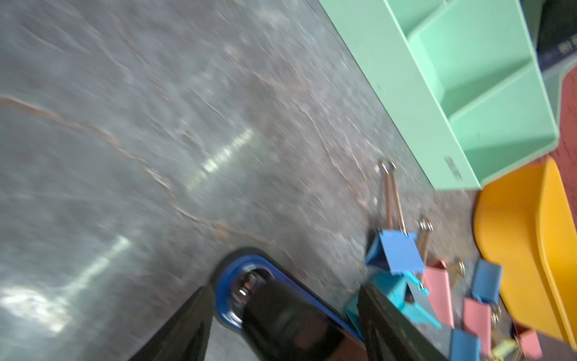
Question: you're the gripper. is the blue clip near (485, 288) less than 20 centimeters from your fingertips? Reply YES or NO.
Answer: NO

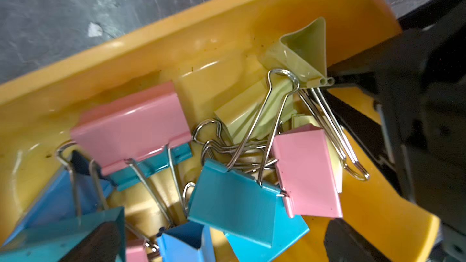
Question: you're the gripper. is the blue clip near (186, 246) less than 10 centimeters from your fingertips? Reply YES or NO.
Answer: YES

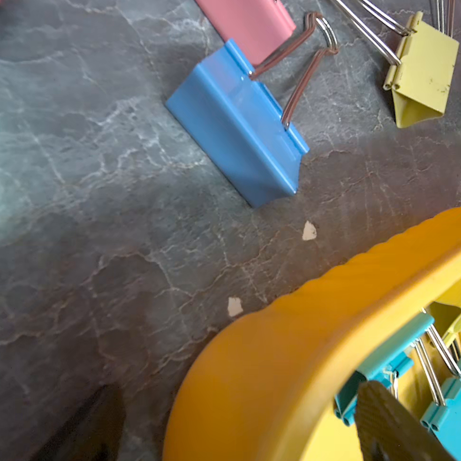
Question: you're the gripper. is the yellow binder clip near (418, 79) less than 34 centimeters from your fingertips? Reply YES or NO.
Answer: YES

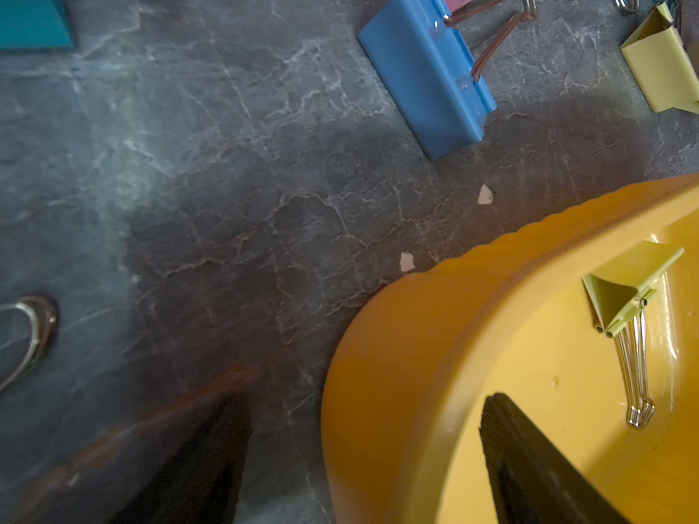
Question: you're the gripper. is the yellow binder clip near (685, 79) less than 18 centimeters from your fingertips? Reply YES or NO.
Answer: NO

